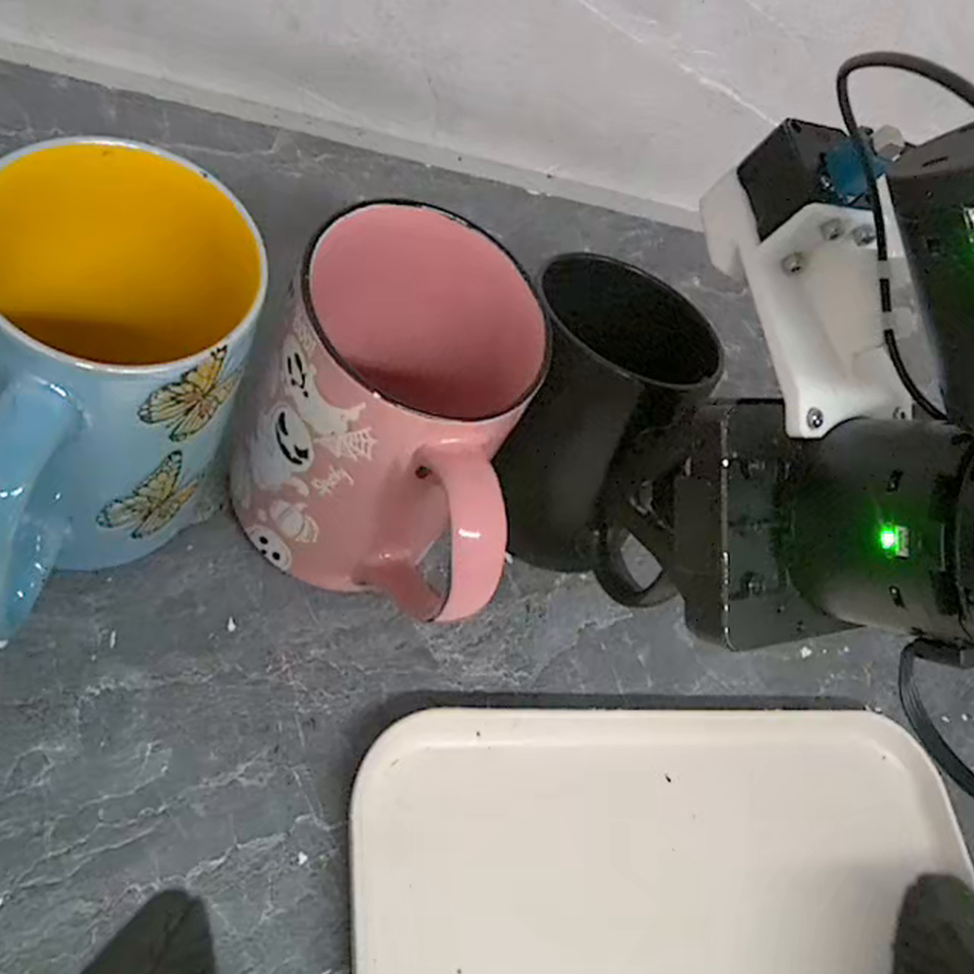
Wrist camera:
<question>For a robot that picked up the black mug @ [606, 314], which way would it carry it to reach the pink mug @ [413, 352], left or right in the frame?</question>
<answer>left</answer>
<question>Would a person carrying the blue mug @ [109, 257] over to the pink mug @ [413, 352] have to move it toward the right or the left side of the photo?</question>
<answer>right</answer>
<question>Is the pink mug @ [413, 352] broader than 0.1 m?</question>
<answer>No</answer>
